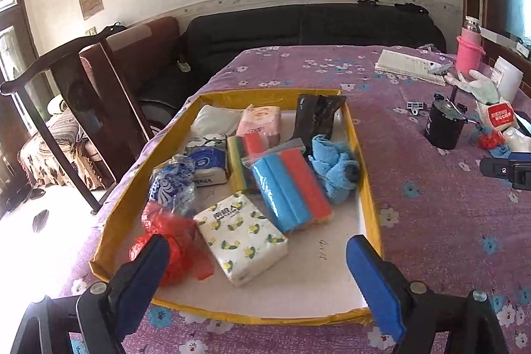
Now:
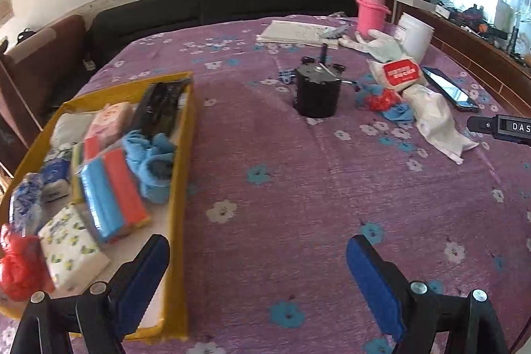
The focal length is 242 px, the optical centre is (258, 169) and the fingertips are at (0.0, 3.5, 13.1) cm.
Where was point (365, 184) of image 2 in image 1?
[483, 207]
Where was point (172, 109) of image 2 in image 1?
[330, 121]
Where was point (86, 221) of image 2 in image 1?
[263, 212]
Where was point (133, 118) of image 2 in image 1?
[295, 123]
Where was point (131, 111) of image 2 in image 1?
[280, 116]
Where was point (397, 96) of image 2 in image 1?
[502, 137]
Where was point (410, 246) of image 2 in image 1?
[511, 259]
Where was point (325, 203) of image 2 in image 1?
[459, 219]
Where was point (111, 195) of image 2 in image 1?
[295, 191]
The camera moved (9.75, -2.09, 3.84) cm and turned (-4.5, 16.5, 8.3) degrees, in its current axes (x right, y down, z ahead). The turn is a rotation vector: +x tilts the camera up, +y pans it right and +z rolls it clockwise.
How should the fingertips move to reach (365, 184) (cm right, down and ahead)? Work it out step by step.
Same point in image 1: (483, 207)
Lens distortion: too large to triangulate
Estimated depth ≈ 21.7 cm
Right of the camera ≈ 10.2 cm
Down from the camera ≈ 1.4 cm
Offset = (right, down, depth) − fingertips = (10.2, 1.4, 21.7) − (0.0, 3.5, 13.1) = (10.2, -2.1, 8.6) cm
Would closing now pinch that exact spot? no
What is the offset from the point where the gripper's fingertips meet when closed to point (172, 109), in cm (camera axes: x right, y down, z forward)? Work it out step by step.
Same point in image 1: (330, 121)
Lens distortion: too large to triangulate
Estimated depth ≈ 27.4 cm
Right of the camera ≈ -10.5 cm
Down from the camera ≈ -7.4 cm
Offset = (right, down, depth) − fingertips = (-10.5, -7.4, 27.4) − (0.0, 3.5, 13.1) = (-10.5, -10.9, 14.3) cm
Would closing now pinch that exact spot? no
